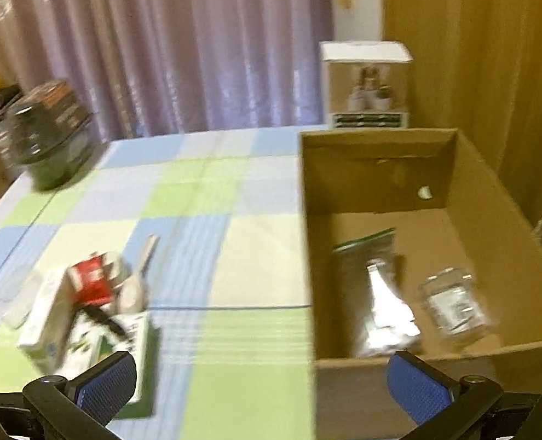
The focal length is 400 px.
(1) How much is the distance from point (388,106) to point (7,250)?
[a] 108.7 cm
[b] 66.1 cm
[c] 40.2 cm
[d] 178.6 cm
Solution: b
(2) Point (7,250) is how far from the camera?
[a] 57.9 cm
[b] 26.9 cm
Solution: a
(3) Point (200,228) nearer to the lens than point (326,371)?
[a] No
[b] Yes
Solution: a
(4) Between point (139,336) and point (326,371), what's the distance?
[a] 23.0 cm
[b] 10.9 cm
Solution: a
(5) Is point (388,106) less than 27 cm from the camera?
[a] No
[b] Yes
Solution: a
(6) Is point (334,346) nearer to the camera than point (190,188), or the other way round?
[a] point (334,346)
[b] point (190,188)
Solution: a
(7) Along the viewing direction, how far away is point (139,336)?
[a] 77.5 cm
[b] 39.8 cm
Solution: b
